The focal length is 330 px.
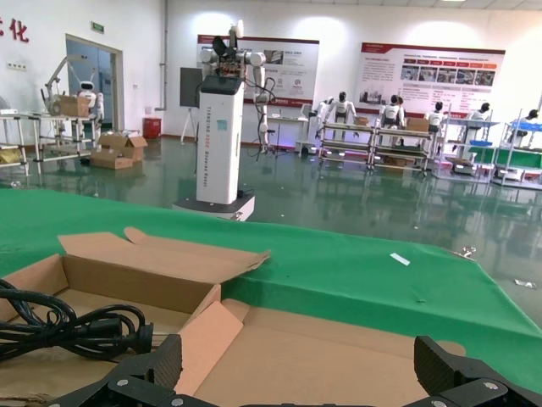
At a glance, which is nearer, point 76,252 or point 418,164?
point 76,252

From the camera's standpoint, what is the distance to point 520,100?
18.342 feet

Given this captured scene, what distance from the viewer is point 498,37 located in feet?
18.098

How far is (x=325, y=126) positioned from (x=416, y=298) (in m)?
5.635

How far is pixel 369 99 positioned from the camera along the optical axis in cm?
611.2

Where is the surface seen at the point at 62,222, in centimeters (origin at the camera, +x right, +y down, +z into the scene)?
(-46.7, 3.8, 72.9)

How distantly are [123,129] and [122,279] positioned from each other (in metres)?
6.586

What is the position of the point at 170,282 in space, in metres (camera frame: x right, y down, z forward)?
(-0.140, 0.106, 0.453)

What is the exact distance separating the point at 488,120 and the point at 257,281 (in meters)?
6.245

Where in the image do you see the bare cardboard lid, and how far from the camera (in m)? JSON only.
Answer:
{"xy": [339, 348], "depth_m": 0.407}

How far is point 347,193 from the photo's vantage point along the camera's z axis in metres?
4.203

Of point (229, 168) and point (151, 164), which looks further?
point (151, 164)

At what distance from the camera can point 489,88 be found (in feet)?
18.675

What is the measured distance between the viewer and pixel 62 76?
5116 mm

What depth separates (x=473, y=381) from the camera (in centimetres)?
10.5

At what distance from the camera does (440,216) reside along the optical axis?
3.628 meters

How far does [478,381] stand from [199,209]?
2.523m

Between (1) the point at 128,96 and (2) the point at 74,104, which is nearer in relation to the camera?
(2) the point at 74,104
